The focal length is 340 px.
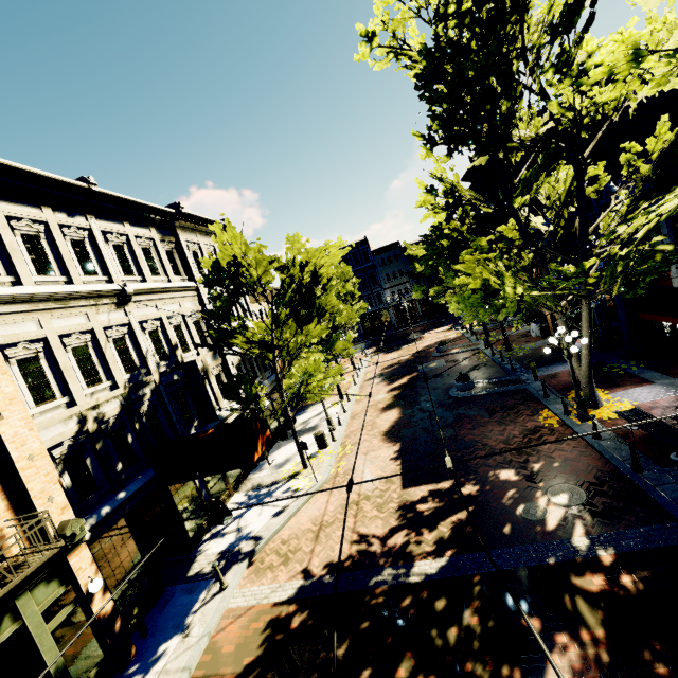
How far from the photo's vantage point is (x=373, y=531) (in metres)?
10.9

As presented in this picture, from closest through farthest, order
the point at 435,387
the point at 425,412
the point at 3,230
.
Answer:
the point at 3,230 → the point at 425,412 → the point at 435,387

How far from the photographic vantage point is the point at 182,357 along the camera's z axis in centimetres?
1548

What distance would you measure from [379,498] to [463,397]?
842 cm

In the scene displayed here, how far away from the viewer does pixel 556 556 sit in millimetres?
8031

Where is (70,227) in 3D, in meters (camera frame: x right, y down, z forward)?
(-9.62, -4.01, 12.15)

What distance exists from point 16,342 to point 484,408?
17.9 m

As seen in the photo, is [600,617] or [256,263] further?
[256,263]

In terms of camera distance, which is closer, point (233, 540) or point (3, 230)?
point (3, 230)

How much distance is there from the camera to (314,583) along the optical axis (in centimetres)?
966

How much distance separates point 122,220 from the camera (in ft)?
47.4

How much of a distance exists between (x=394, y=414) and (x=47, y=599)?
15.5 meters

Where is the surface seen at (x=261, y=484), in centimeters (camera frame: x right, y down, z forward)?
(-375, 702, 1633)

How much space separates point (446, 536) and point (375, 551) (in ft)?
6.97

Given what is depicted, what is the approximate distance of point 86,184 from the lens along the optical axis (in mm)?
12391

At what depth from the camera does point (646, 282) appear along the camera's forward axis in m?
10.5

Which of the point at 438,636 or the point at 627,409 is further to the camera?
the point at 627,409

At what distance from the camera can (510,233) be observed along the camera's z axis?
16141 millimetres

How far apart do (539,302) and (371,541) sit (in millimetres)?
9256

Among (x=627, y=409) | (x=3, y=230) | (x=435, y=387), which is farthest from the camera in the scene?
(x=435, y=387)

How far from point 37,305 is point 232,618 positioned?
1058 centimetres

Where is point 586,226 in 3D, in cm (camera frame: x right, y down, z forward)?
(816, -372, 1118)

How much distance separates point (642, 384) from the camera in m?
13.8
